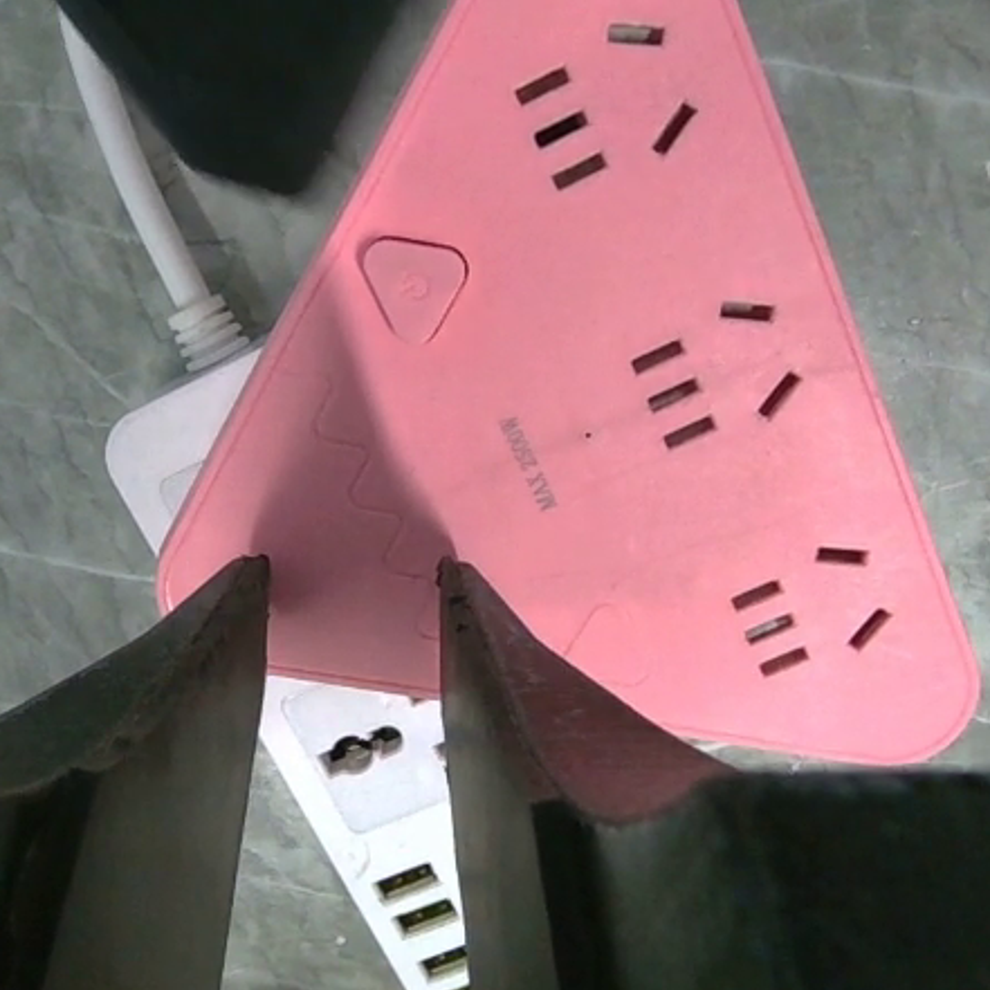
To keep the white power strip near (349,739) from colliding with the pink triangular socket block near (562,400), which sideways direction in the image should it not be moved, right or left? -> right
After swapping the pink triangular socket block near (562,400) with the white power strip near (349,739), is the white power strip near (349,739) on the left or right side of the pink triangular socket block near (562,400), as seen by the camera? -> right
